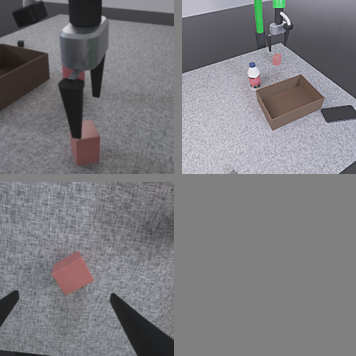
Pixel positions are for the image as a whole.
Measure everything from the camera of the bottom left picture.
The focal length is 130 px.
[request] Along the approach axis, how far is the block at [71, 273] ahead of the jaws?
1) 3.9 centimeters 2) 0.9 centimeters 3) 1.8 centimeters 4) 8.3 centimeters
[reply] 1) 3.9 centimeters
